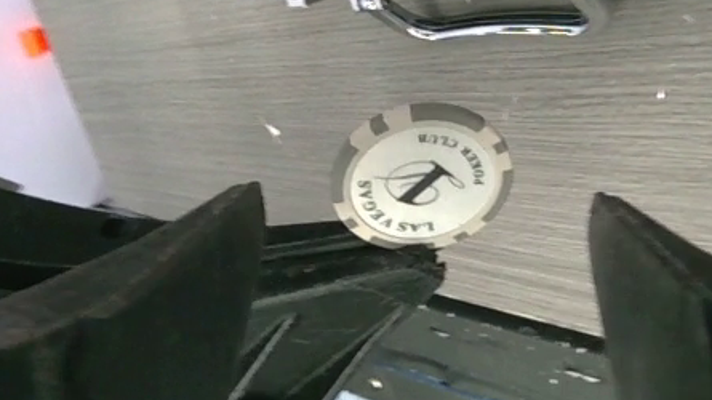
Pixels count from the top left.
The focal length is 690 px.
Prompt: Distance of the round grey-and-white poker chip near x=424, y=162 from the lens in metres? Number only.
Response: 0.148

Prompt: Does the round grey-and-white poker chip near x=424, y=162 measure wider than 0.02 m across? Reply YES or NO.
Response: YES

